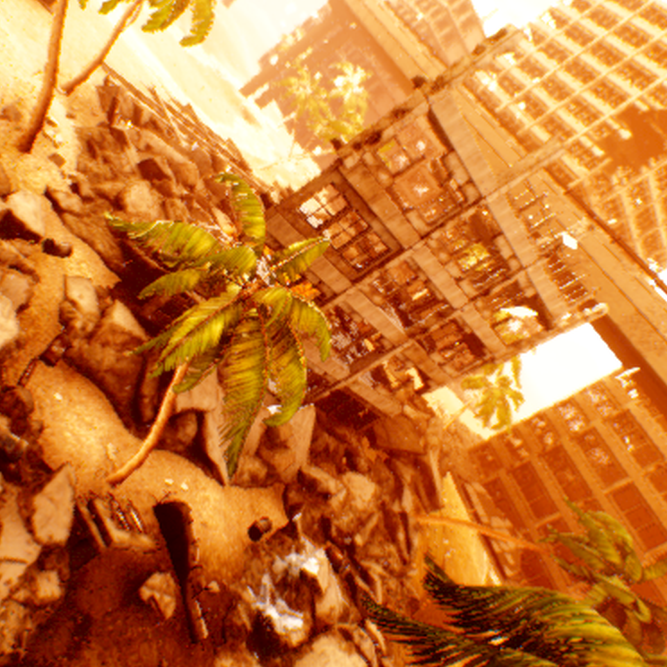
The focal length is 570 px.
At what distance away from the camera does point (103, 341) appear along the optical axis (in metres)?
17.9

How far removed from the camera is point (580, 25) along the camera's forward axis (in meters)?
65.1

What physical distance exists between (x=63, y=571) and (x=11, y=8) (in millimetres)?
27552

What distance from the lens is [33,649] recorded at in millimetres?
12478

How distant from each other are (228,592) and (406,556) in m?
11.1

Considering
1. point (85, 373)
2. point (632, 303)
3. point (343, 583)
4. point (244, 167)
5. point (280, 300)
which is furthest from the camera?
point (244, 167)

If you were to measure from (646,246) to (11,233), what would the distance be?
7883 centimetres

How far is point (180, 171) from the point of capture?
30090 mm

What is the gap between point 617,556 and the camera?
2644 centimetres

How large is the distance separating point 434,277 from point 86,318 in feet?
41.7

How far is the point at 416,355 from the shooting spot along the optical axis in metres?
26.4

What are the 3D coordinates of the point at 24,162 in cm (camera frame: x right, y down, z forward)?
(-1124, -626, 1968)

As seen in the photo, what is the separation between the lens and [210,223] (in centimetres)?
2983

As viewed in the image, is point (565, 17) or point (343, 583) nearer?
point (343, 583)

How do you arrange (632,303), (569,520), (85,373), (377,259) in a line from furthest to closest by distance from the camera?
1. (569,520)
2. (632,303)
3. (377,259)
4. (85,373)

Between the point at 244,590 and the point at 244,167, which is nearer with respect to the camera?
the point at 244,590

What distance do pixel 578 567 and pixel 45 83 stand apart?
2984cm

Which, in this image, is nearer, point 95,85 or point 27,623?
point 27,623

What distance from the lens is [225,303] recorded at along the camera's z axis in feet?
41.1

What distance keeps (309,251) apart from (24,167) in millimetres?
12350

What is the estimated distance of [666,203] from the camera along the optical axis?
64.2 m

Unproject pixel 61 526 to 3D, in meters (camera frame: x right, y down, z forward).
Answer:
(-6.17, 4.27, 13.13)

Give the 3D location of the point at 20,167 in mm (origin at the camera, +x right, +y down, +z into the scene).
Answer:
(-11177, -5964, 19355)
